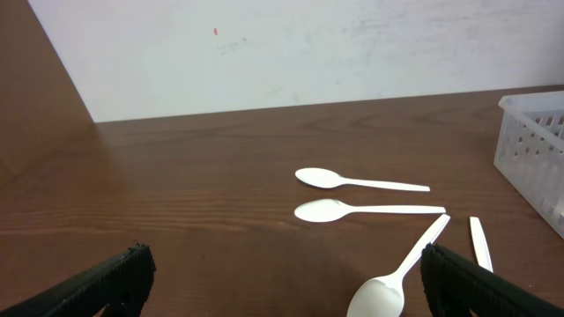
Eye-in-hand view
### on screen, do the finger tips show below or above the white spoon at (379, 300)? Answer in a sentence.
In the picture, the finger tips are above the white spoon at (379, 300).

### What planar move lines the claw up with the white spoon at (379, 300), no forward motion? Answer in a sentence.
For a straight-on approach to the white spoon at (379, 300), shift the end effector 0.081 m right and 0.141 m down.

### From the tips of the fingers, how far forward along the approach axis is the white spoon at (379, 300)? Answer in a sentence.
The forward distance from the fingertips along the tool axis to the white spoon at (379, 300) is 0.093 m.

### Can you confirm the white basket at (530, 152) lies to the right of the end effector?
Yes

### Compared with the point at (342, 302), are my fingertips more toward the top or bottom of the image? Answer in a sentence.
The fingertips are closer to the top edge than the point at (342, 302).

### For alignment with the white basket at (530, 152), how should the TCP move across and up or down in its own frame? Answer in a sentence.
To center the white basket at (530, 152) on the tool axis, the gripper moves 0.258 m right and 0.052 m down.

